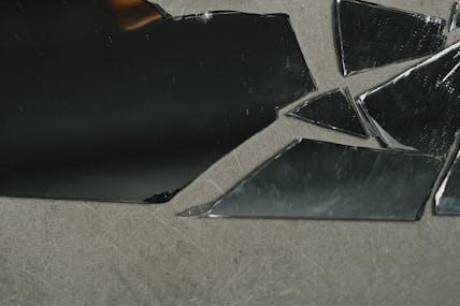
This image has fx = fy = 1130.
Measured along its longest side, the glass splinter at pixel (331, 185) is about 155 millimetres.
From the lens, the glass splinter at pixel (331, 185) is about 700 millimetres away.
